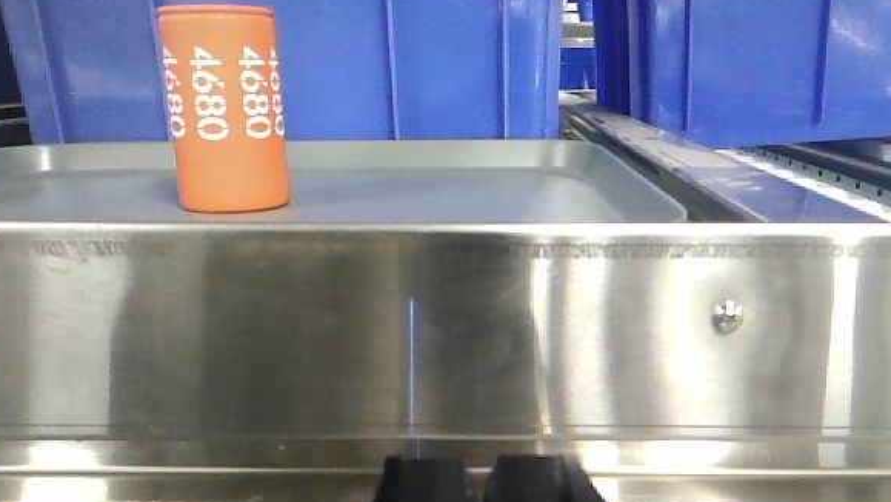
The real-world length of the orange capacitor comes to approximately 3.1 inches.
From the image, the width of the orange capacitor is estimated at 1.7 inches.
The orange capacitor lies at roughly 11.8 inches from the camera.
